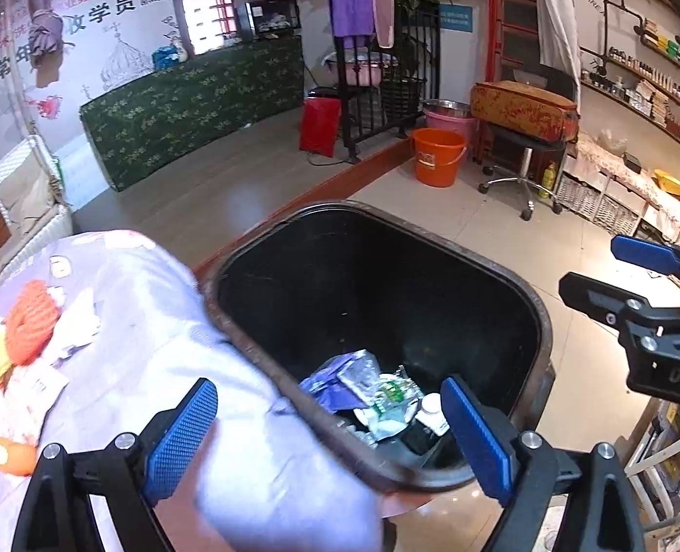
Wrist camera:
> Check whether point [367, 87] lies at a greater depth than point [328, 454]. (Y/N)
Y
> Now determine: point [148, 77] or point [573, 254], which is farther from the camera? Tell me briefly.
Point [148, 77], I'd say.
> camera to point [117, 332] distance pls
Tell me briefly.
I'd say 178 mm.
